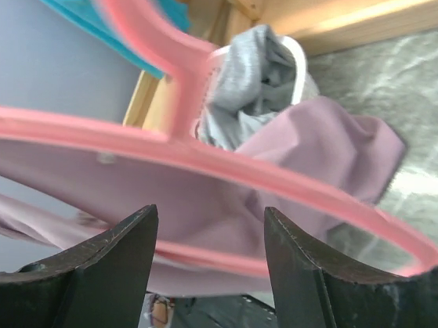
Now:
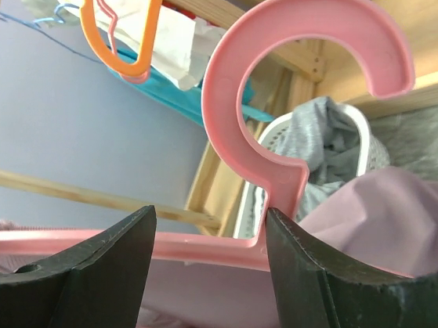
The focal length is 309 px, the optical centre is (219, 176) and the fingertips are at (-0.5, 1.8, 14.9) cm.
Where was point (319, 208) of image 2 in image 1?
[254, 136]
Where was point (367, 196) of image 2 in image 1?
[300, 124]
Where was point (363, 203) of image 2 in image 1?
[297, 129]
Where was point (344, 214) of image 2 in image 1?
[278, 139]
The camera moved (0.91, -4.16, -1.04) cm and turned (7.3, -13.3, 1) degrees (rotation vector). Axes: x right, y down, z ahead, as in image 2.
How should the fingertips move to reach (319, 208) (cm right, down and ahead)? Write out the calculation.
Same point in image 1: (254, 136)
Lens distortion: small
Corrected for the turn = (254, 136) rotated by (-7.3, 13.3, -1) degrees = (329, 173)
Shift in y = 173 − 208 = -35 px
Pixels from centre = 173 − 176 = -3 px
Depth = (focal length × move down − pixels from centre × move ahead) / shift = (309 × (-4.16) − (-3) × (-1.04)) / (-35) = (-1285.44 − 3.12) / (-35) = -1288.56 / (-35) = 36.8 cm
Right of the camera = (x − centre x) × depth / focal length = (319 − 219) × 36.8 / 309 = 11.9 cm
Down from the camera = (y − centre y) × depth / focal length = (208 − 176) × 36.8 / 309 = 3.8 cm
Offset = (right, down, depth) − fingertips = (11.9, 3.8, 36.8) − (-0.5, 1.8, 14.9) = (12.4, 2.0, 21.9) cm
Would the fingertips close on that exact spot? no
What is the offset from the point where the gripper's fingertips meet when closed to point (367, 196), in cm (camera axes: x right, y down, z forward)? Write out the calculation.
Same point in image 1: (300, 124)
Lens distortion: small
Corrected for the turn = (300, 124) rotated by (-7.3, 13.3, -1) degrees = (381, 159)
Shift in y = 159 − 196 = -37 px
Pixels from centre = 159 − 176 = -17 px
Depth = (focal length × move down − pixels from centre × move ahead) / shift = (309 × (-4.16) − (-17) × (-1.04)) / (-37) = (-1285.44 − 17.68) / (-37) = -1303.12 / (-37) = 35.2 cm
Right of the camera ≈ 17.0 cm
Down from the camera ≈ 2.4 cm
Offset = (right, down, depth) − fingertips = (17.0, 2.4, 35.2) − (-0.5, 1.8, 14.9) = (17.5, 0.6, 20.3) cm
Would the fingertips close on that exact spot? no
